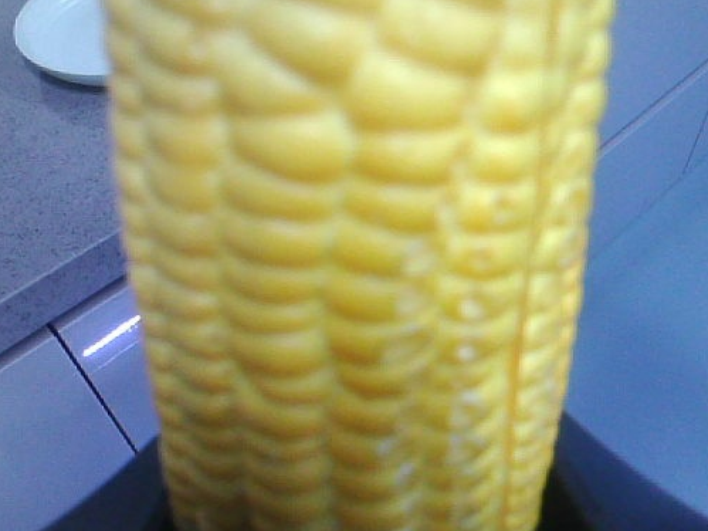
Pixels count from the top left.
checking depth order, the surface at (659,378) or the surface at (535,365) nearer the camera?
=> the surface at (535,365)
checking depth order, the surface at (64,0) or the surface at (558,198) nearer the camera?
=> the surface at (558,198)
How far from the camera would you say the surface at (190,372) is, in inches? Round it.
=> 3 in
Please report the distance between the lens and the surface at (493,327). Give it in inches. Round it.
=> 3 in
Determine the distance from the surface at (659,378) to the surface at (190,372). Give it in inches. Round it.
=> 56 in
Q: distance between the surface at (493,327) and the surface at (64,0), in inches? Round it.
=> 31 in
